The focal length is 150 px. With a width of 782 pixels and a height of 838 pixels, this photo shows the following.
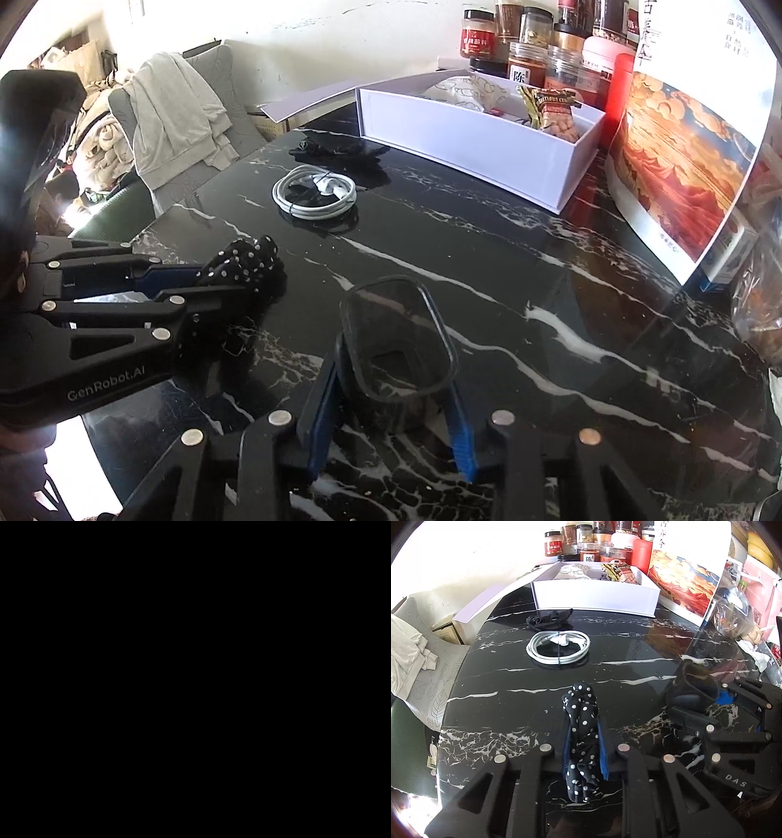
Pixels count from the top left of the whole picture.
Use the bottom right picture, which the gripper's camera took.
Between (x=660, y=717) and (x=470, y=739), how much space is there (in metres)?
0.198

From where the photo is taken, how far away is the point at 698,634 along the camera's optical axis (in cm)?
22.9

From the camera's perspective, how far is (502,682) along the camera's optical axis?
6.25 inches

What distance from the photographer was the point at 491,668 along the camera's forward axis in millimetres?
172

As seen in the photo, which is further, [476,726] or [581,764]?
[476,726]

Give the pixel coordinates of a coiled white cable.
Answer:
(558, 647)

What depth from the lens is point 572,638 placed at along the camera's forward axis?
186 mm

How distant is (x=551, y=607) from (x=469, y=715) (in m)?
0.227

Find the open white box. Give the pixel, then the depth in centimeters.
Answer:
(596, 596), 23.2 centimeters

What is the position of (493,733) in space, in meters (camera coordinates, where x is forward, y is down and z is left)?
(0.122, 0.055, 0.089)

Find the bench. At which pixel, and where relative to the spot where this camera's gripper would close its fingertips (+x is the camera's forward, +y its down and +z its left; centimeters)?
[635,647], offset (6.4, -7.5, -7.1)

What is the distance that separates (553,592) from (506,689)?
0.184 m

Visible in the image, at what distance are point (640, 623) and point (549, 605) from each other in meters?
0.168

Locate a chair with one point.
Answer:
(418, 677)

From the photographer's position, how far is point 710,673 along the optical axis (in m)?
0.170

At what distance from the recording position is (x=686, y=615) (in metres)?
0.255

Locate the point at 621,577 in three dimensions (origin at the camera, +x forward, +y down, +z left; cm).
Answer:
(28.2, -23.3, -8.5)

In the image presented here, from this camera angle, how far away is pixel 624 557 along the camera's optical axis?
1.128 feet

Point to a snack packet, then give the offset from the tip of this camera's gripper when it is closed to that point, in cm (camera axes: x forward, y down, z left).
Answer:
(621,571), offset (14.1, -27.8, -8.4)

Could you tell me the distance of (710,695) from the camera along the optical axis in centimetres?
11.5

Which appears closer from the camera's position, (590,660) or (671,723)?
(671,723)

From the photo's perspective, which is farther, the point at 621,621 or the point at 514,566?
the point at 514,566
